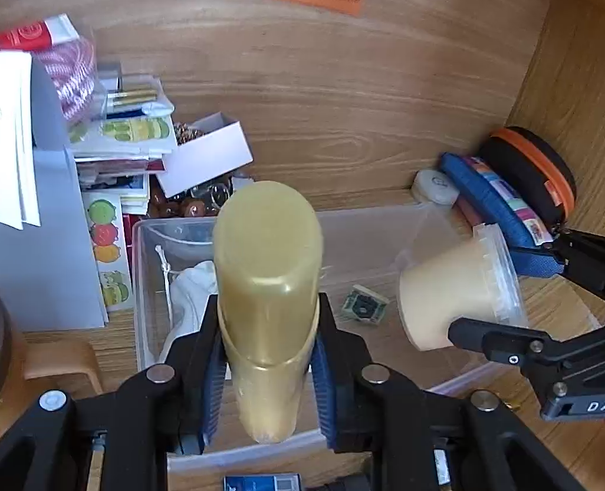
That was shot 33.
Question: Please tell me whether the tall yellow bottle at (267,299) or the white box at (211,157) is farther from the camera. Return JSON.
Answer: {"value": "white box"}

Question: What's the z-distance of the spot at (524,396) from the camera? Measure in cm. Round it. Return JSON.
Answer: {"value_cm": 28}

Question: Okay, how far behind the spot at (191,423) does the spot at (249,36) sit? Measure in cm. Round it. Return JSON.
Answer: {"value_cm": 20}

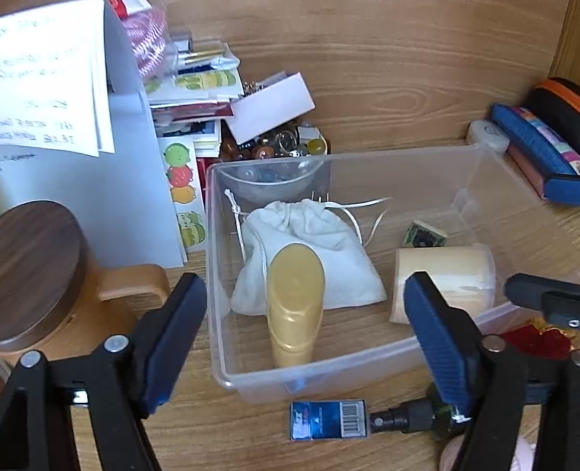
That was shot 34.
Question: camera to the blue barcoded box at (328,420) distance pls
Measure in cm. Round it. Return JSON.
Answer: {"value_cm": 18}

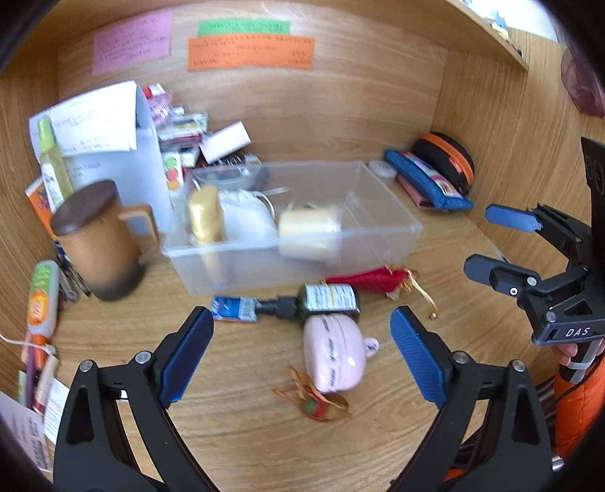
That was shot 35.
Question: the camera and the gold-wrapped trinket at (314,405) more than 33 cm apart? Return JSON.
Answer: {"value": false}

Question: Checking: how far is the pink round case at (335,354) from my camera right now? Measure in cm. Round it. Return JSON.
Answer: {"value_cm": 14}

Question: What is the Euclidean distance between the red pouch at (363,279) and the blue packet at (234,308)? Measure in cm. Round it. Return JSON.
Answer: {"value_cm": 13}

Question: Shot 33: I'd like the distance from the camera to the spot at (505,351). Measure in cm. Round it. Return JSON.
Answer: {"value_cm": 15}

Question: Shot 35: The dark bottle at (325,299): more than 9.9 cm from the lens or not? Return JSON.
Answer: {"value": true}

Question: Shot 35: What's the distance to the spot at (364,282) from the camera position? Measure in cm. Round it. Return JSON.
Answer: {"value_cm": 23}

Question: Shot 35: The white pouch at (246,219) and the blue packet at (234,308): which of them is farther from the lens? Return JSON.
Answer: {"value": "white pouch"}

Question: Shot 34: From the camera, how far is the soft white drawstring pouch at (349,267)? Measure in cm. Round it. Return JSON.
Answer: {"value_cm": 22}

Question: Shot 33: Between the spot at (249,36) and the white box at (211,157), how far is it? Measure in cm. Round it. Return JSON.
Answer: {"value_cm": 11}

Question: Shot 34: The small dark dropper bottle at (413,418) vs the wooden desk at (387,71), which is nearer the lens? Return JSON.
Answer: {"value": "small dark dropper bottle"}

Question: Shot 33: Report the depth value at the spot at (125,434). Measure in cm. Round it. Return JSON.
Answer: {"value_cm": 6}

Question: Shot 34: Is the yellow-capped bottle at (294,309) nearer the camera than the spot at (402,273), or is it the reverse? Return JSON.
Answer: {"value": "yellow-capped bottle at (294,309)"}

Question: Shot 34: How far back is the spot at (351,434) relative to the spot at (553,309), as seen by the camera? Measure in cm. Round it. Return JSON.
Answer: {"value_cm": 7}

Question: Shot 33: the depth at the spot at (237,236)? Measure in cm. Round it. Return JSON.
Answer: {"value_cm": 8}

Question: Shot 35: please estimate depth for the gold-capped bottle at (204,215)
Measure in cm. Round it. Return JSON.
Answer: {"value_cm": 18}

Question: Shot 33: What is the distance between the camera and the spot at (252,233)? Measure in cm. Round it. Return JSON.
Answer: {"value_cm": 8}

